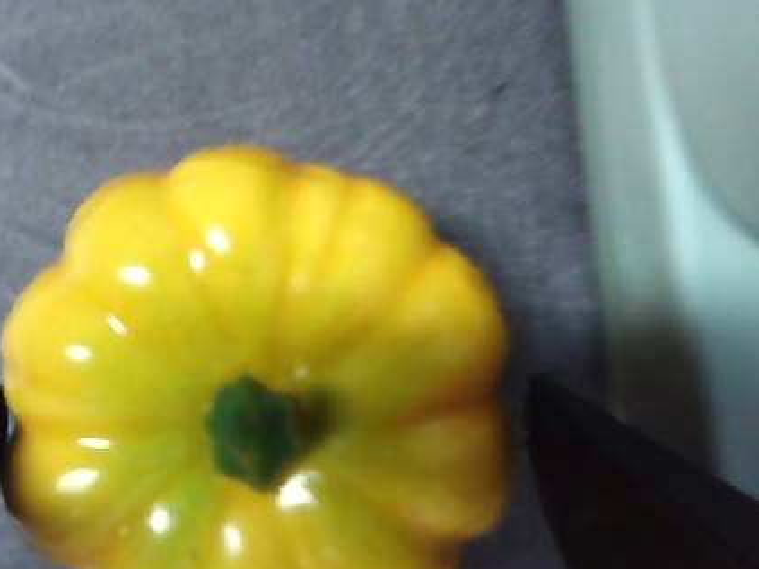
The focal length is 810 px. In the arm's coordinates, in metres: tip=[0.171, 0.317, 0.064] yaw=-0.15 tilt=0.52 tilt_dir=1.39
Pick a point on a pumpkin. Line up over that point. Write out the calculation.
Pumpkin: pixel (257, 404)
Where the gripper would land: (273, 407)
Error right in the picture ≈ -0.003 m
Error up in the picture ≈ 0.004 m
Picture right, in the arm's axes = (cos(yaw), sin(yaw)) = (cos(-0.15), sin(-0.15)) = (0.989, -0.149)
Picture up, in the arm's axes = (-sin(yaw), cos(yaw)) = (0.149, 0.989)
Move = error right × picture right + error up × picture up = -0.003 × (0.989, -0.149) + 0.004 × (0.149, 0.989) = (-0.002, 0.004) m
Goal = tip + move = (0.171, 0.317) + (-0.002, 0.004) = (0.169, 0.321) m
Distance to move = √((-0.002)² + 0.004²) = 0.004 m
Already lined up (within 0.02 m)? 0.004 < 0.02, so yes
